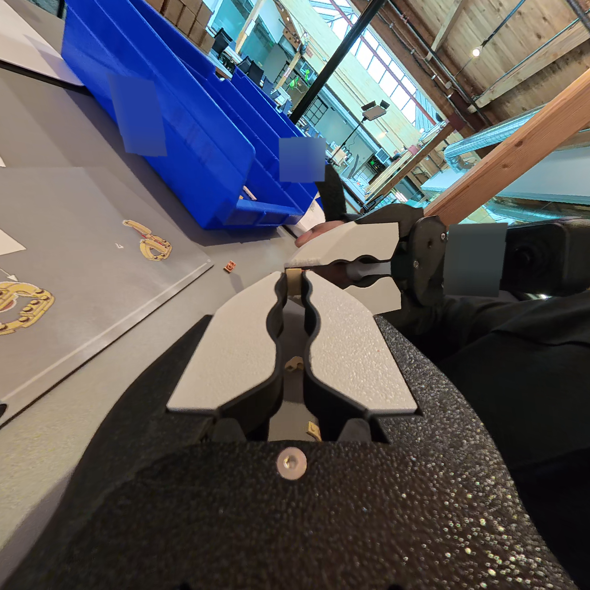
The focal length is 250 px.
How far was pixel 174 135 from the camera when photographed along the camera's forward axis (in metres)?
0.248

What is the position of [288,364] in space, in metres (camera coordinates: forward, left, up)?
(0.221, 0.006, -0.062)

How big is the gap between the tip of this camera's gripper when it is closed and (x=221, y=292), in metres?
0.110

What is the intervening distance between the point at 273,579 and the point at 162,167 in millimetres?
324

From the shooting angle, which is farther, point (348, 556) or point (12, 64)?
point (12, 64)

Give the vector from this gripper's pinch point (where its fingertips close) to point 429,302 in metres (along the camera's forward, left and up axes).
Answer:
(0.059, -0.110, -0.017)

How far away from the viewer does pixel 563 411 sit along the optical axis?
0.719 ft

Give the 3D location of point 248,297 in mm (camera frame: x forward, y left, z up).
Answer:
(104, 20, -1)

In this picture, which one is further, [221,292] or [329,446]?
[221,292]

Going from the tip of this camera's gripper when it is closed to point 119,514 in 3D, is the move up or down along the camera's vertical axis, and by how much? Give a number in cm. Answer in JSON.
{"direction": "down", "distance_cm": 4.8}

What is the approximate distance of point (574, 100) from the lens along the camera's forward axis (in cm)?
121.6

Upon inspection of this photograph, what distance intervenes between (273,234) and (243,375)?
1.170 ft

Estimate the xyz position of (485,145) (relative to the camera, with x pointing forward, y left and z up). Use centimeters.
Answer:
(385.7, -297.6, 233.4)

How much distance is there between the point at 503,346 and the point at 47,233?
1.434 ft

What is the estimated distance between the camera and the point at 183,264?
0.699 ft

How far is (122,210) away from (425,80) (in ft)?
21.122

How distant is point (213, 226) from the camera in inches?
10.86

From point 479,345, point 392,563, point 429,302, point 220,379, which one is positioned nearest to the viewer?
point 392,563

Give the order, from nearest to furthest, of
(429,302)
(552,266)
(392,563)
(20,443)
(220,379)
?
1. (392,563)
2. (220,379)
3. (20,443)
4. (552,266)
5. (429,302)

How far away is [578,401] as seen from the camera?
21.6cm

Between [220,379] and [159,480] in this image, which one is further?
[220,379]

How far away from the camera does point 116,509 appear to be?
4.3 cm

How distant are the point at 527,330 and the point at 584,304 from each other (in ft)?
0.184

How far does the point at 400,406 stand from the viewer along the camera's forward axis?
0.209 ft

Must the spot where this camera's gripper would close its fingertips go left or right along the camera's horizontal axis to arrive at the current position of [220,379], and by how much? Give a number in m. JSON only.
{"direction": "left", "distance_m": 0.020}

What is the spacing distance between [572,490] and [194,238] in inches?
14.74

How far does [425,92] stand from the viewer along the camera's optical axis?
4.656 meters
